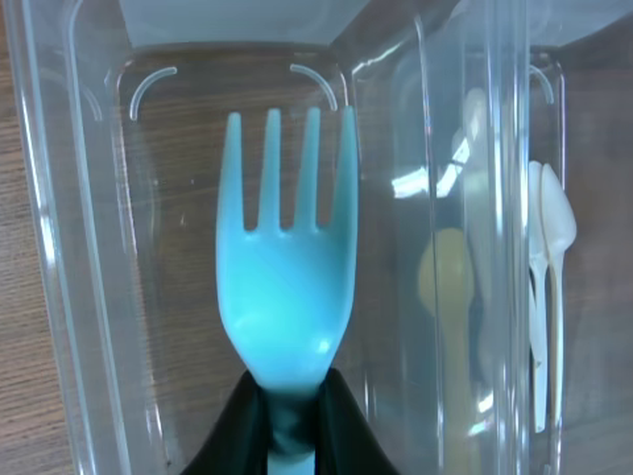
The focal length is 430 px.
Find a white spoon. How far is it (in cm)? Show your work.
Pixel: (538, 263)
Opposite edges: (536, 162), (541, 430)
Size in the image = √((541 - 536)² + (430 - 162)²) = 268 px
Real size ≈ 17.1 cm
Depth = focal length × real size / size in the image = 430 × 17.1 / 268 = 27.4 cm
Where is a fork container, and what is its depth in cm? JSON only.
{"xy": [137, 70], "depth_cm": 19.7}
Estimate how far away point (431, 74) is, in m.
0.228
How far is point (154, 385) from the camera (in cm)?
21.4
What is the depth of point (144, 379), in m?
0.212
